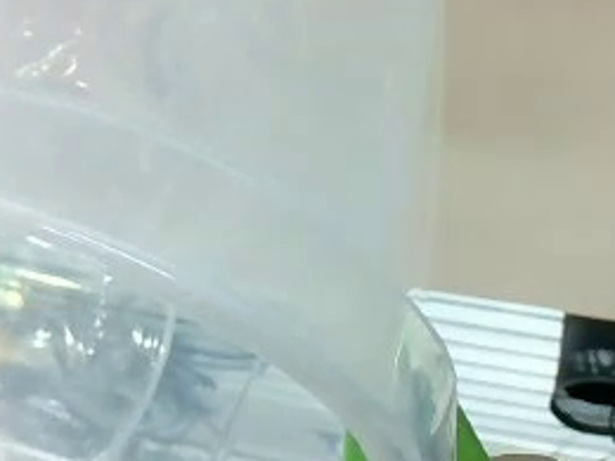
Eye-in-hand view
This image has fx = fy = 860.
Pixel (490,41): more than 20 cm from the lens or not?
Yes
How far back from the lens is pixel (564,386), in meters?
Approximately 0.606 m
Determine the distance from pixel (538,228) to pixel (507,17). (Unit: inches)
Approximately 4.8 in
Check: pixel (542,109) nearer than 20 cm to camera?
No
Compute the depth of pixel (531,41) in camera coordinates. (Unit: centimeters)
Approximately 31.8 cm
